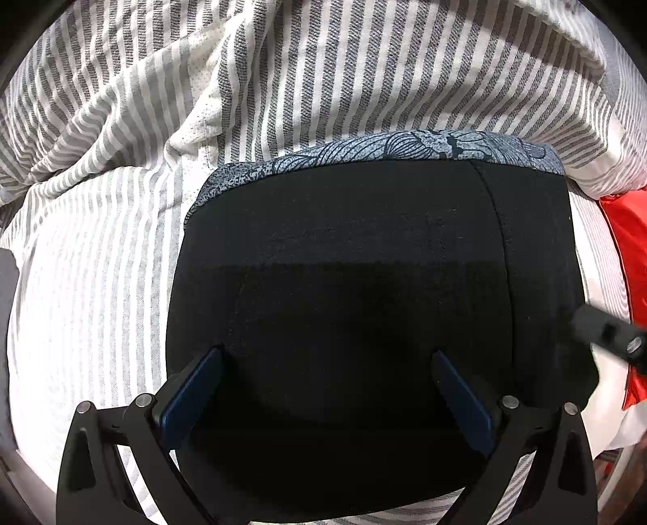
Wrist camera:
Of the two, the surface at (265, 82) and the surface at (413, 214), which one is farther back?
the surface at (265, 82)
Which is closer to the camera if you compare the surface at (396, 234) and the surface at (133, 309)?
the surface at (396, 234)
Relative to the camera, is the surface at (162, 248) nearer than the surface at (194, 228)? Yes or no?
no
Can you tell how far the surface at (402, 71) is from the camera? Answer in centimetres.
12.0 centimeters
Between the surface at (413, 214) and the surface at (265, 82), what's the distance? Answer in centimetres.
13.2 centimeters
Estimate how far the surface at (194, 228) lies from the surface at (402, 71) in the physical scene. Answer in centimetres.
16.5 centimeters
